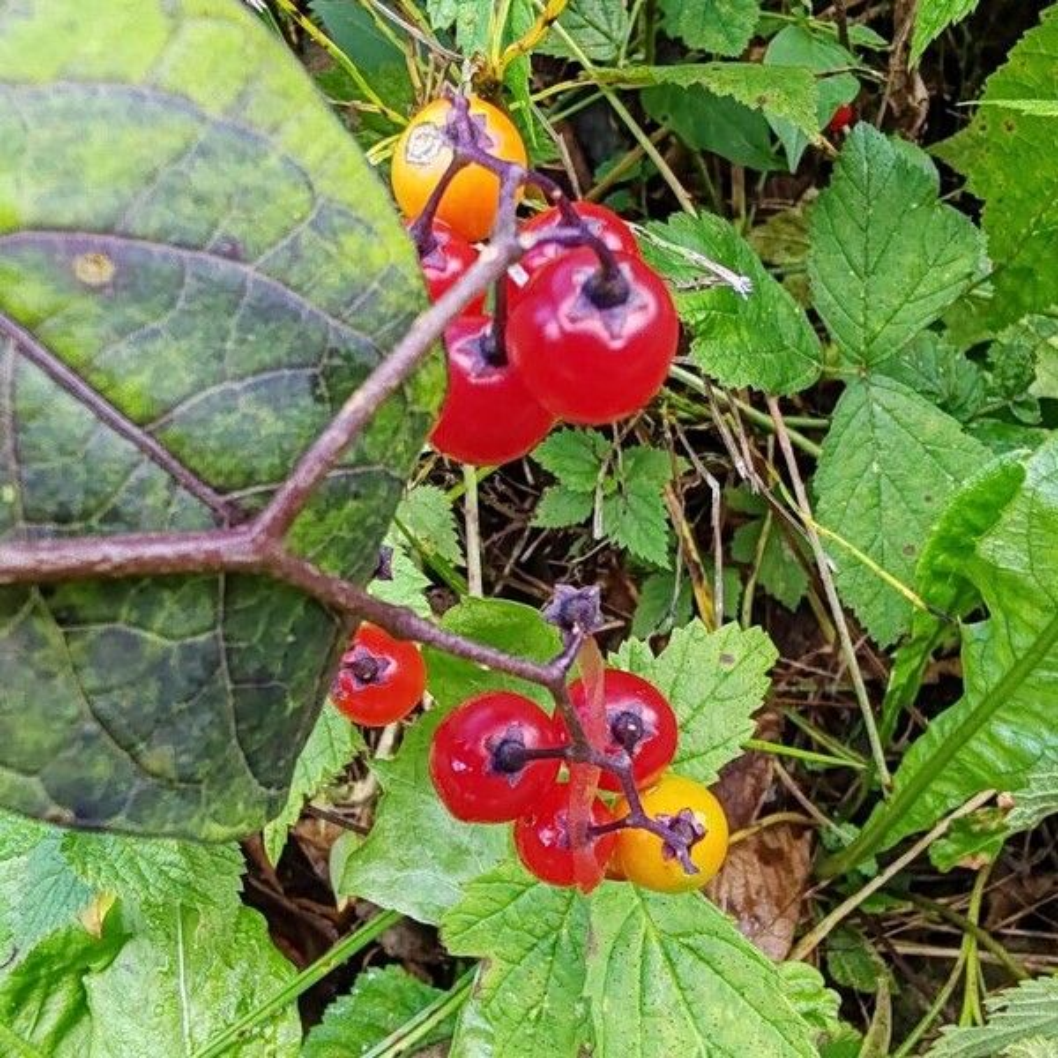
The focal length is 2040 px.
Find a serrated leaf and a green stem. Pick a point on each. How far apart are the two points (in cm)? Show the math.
Serrated leaf: pixel (886, 491), depth: about 19.7 cm
Green stem: pixel (803, 753), depth: about 19.9 cm
Difference across the image: about 2.7 cm
Depth difference = 19.9 - 19.7 = 0.2 cm
Total distance = sqrt(difference across the image^2 + depth difference^2) = sqrt(2.7^2 + 0.2^2) = 2.7 cm
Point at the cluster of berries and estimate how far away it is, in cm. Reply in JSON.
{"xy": [540, 305], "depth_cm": 12.3}
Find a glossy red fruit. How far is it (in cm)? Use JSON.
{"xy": [593, 339], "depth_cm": 12.2}
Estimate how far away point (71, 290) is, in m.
0.112
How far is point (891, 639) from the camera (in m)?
0.194
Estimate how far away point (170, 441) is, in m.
0.113
